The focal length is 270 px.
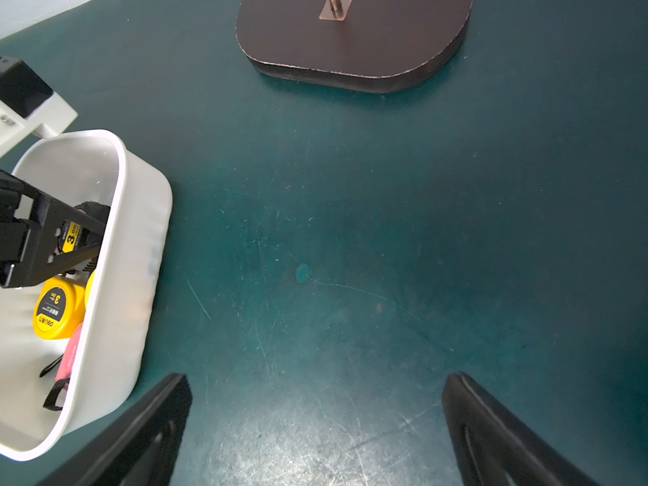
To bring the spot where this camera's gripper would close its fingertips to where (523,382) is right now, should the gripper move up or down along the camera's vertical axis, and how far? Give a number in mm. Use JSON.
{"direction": "down", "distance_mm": 31}

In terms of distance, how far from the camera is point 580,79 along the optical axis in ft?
0.661

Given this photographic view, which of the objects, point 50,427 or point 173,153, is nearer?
point 50,427

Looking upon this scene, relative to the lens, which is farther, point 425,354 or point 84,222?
point 84,222

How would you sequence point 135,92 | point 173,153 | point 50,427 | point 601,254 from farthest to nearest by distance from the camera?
point 135,92, point 173,153, point 50,427, point 601,254

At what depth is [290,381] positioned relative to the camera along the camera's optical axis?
0.213 metres

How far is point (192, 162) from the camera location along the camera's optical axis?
0.286m

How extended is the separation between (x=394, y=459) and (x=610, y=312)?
15.6 centimetres

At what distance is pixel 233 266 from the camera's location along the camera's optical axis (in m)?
0.247

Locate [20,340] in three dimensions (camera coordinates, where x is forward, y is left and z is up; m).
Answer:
(0.254, 0.300, -0.089)

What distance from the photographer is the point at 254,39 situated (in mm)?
268

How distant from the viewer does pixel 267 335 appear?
0.226 metres

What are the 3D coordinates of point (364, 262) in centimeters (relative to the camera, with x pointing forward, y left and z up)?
(21.6, -3.1, -1.4)

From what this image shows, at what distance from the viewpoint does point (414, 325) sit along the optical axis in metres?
0.198

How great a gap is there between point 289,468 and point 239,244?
16.9 centimetres

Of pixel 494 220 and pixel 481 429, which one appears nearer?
pixel 481 429

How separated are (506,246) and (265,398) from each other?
0.674ft

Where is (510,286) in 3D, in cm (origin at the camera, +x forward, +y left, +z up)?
(18.8, -12.3, -2.7)

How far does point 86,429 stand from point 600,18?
0.543 metres

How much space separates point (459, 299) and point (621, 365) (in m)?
0.086

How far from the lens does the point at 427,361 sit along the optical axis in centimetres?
19.2

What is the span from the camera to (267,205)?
25.0cm

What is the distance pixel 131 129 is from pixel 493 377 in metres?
0.434

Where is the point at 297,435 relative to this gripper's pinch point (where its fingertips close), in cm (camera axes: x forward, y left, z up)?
(10.8, 1.5, -8.4)

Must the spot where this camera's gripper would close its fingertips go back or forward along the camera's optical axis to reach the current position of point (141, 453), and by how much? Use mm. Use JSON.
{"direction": "back", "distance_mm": 23}

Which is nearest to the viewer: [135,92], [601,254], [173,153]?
[601,254]

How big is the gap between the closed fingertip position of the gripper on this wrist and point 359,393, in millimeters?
118
